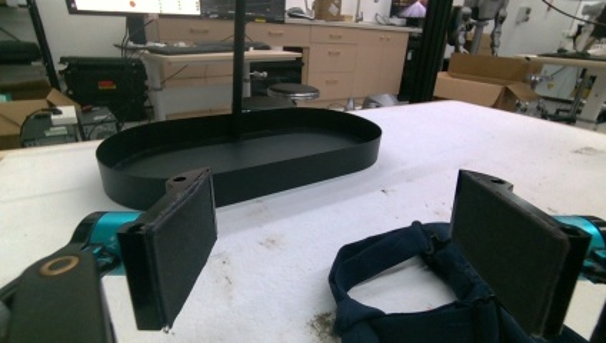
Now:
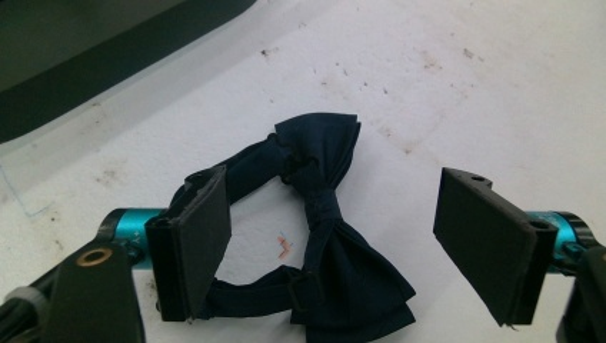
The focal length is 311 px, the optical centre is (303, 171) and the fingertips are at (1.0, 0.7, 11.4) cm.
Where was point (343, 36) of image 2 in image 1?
[443, 190]
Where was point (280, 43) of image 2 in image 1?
[395, 188]
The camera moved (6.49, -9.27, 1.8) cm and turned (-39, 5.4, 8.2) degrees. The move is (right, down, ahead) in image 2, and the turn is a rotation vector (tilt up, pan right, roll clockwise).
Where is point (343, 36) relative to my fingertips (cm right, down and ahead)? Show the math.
Same point in image 1: (443, 190)
Lens distortion: small
Corrected for the turn = (443, 190) rotated by (39, -5.4, -8.2) degrees = (422, -71)
Parallax in y = -71 − 36 = -107 px
Pixels from centre = -71 − 171 = -242 px
Depth = (focal length × move down − pixels from centre × move ahead) / parallax = (311 × (-9.27) − (-242) × 1.8) / (-107) = (-2882.97 − (-435.6)) / (-107) = -2447.37 / (-107) = 22.9 cm
Right of the camera = (x − centre x) × depth / focal length = (343 − 303) × 22.9 / 311 = 2.9 cm
Down from the camera = (y − centre y) × depth / focal length = (36 − 171) × 22.9 / 311 = -9.9 cm
From the fingertips = (right, down, depth) − fingertips = (2.9, -9.9, 22.9) − (1.0, 0.7, 11.4) = (1.9, -10.6, 11.5) cm
Between the fingers? no
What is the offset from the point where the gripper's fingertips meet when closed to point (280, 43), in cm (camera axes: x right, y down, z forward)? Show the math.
Same point in image 1: (395, 188)
Lens distortion: small
Corrected for the turn = (395, 188) rotated by (39, -5.4, -8.2) degrees = (365, -66)
Parallax in y = -66 − 43 = -109 px
Pixels from centre = -66 − 171 = -237 px
Depth = (focal length × move down − pixels from centre × move ahead) / parallax = (311 × (-9.27) − (-237) × 1.8) / (-109) = (-2882.97 − (-426.6)) / (-109) = -2456.37 / (-109) = 22.5 cm
Right of the camera = (x − centre x) × depth / focal length = (280 − 303) × 22.5 / 311 = -1.7 cm
Down from the camera = (y − centre y) × depth / focal length = (43 − 171) × 22.5 / 311 = -9.3 cm
From the fingertips = (right, down, depth) − fingertips = (-1.7, -9.3, 22.5) − (1.0, 0.7, 11.4) = (-2.7, -10.0, 11.1) cm
Between the fingers? no
